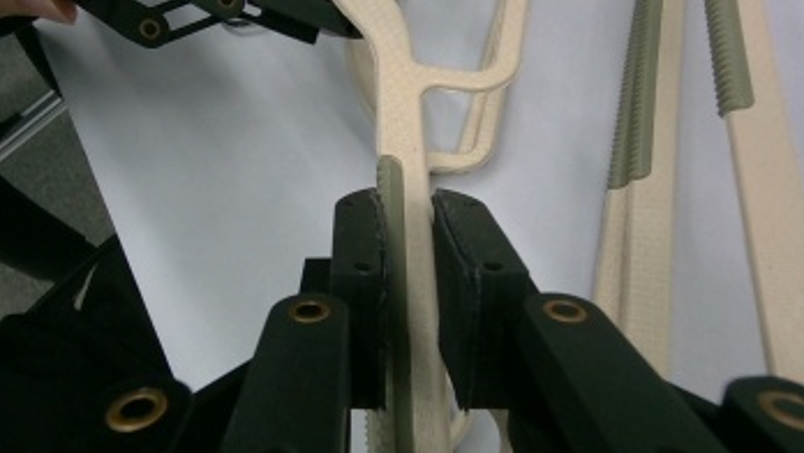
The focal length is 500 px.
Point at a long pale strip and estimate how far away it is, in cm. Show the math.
Location: (742, 100)
Edge pixels: (734, 173), (795, 159)
Span in the image = sqrt((795 - 734)^2 + (173 - 159)^2) = 63 px
Actual span: about 1.1 cm
Distance from the camera = focal length * actual span / span in the image = 500 * 1.1 / 63 = 8.7 cm
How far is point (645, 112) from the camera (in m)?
0.168
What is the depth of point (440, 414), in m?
0.081
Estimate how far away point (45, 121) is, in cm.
127.9
